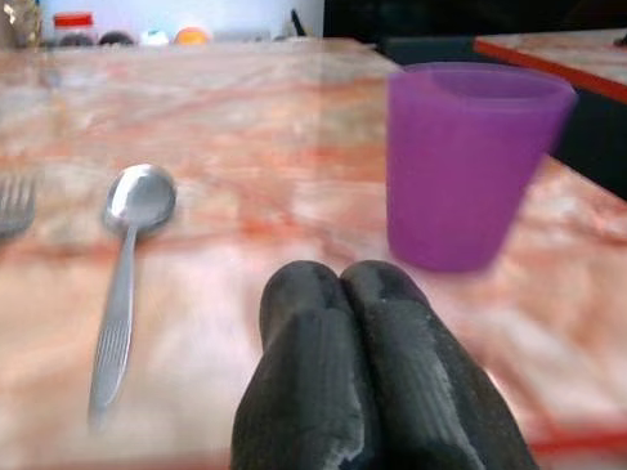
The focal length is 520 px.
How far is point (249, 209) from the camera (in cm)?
30.0
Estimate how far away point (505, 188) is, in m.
0.206
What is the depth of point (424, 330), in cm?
7.1
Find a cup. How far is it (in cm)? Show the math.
Pixel: (464, 160)
Endpoints: (386, 168), (537, 168)
Span in pixels = 537 - 386 = 151 px
True span ≈ 6.2 cm
Distance = focal length · true span / span in pixels = 520 · 6.2 / 151 = 21.4 cm
